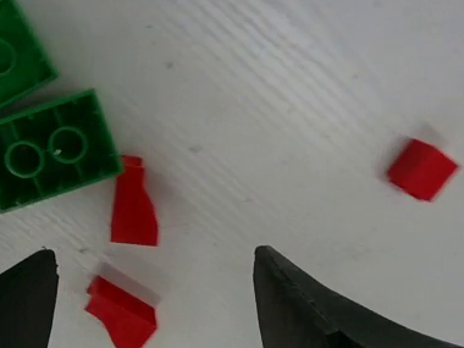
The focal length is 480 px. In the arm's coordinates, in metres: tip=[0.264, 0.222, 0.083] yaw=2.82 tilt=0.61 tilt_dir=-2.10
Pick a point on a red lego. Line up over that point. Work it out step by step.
Red lego: at (420, 171)
Where the gripper would land: (143, 215)
Offset right in the image ~ 0.115 m
Offset up in the image ~ 0.013 m
Image right, in the arm's axes = (cos(yaw), sin(yaw)) = (cos(2.82), sin(2.82)) = (-0.949, 0.316)
Image up, in the arm's axes = (-sin(yaw), cos(yaw)) = (-0.316, -0.949)
Move = offset right * image right + offset up * image up = 0.115 * (-0.949, 0.316) + 0.013 * (-0.316, -0.949) = (-0.113, 0.024) m
Goal = tip + move = (0.264, 0.222) + (-0.113, 0.024) = (0.151, 0.246) m
Distance to move = sqrt((-0.113)**2 + 0.024**2) = 0.116 m
Already lined up (within 0.02 m)? 0.116 >= 0.02, so no
